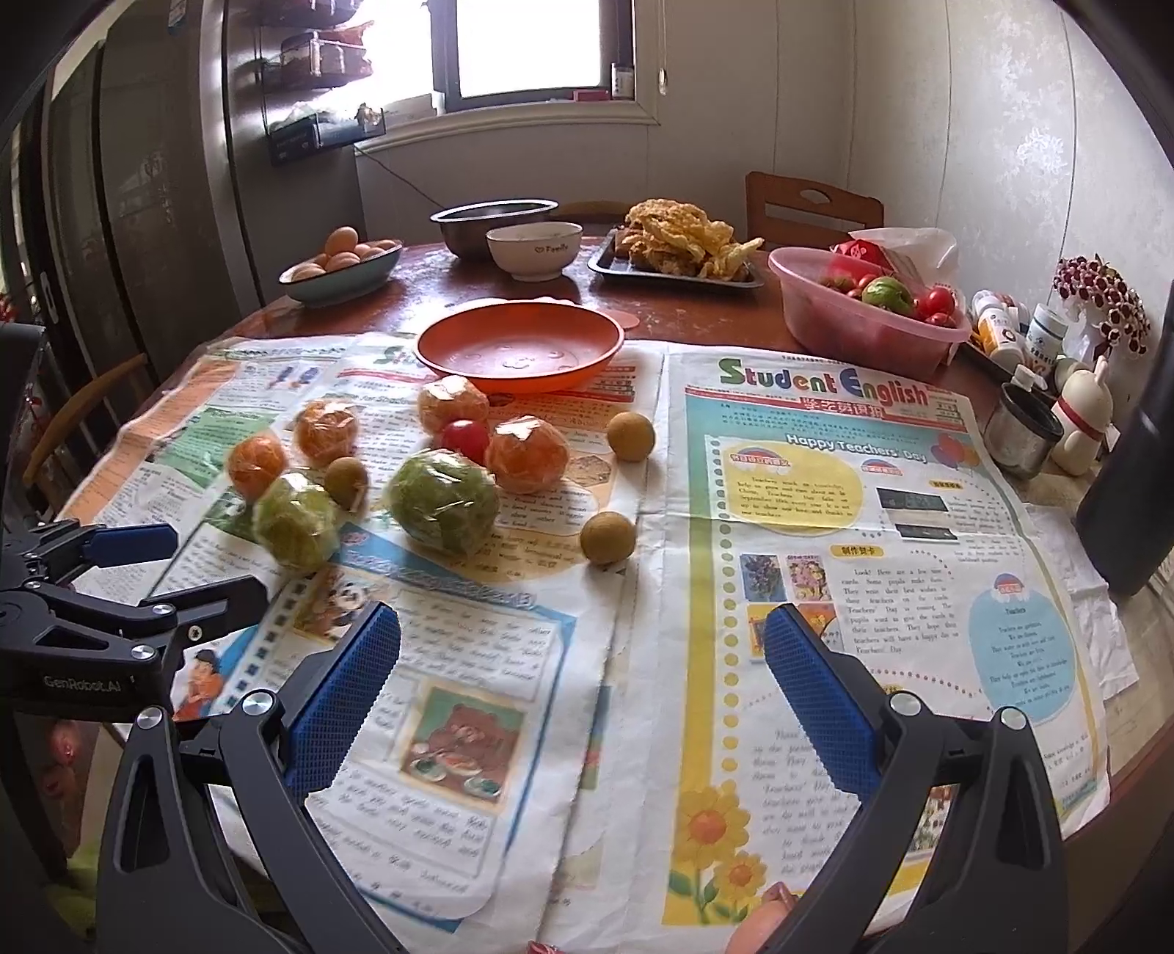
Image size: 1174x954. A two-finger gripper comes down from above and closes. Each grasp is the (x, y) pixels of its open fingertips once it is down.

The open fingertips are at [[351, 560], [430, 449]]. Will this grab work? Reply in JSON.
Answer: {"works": false, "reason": "slips"}

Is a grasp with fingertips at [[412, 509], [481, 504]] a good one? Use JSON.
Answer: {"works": false, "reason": "too_narrow"}

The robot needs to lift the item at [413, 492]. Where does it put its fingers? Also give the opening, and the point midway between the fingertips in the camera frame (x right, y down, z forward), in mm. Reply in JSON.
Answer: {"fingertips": [[365, 554], [532, 492]], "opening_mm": 84, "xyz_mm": [-61, 18, 201]}

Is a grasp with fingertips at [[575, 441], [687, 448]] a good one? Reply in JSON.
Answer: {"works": true}

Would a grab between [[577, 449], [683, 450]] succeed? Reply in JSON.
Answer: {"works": true}

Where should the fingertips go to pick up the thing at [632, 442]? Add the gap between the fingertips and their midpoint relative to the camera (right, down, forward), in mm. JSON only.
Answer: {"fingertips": [[589, 471], [663, 427]], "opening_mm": 58, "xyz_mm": [26, -20, 245]}

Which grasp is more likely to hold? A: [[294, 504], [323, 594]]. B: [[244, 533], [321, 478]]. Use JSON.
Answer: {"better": "A", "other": "misses"}

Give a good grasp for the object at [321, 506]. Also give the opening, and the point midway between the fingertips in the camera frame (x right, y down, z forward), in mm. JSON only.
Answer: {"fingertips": [[260, 579], [359, 509]], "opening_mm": 64, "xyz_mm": [-133, 29, 188]}

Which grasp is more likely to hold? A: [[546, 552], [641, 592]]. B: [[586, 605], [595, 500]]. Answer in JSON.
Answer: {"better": "B", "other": "slips"}

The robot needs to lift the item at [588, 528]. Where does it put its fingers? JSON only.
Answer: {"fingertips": [[564, 529], [655, 567]]}

